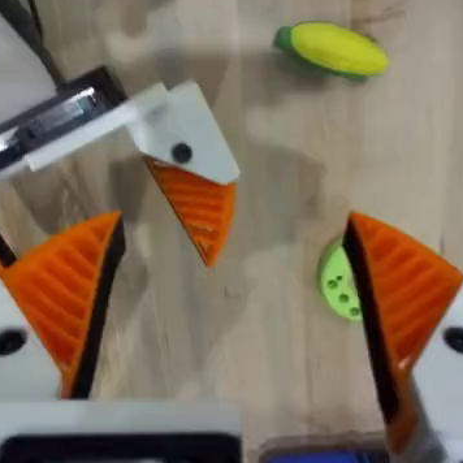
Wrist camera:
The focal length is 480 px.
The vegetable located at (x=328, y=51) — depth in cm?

36.4cm.

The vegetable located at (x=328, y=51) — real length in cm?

8.8cm.

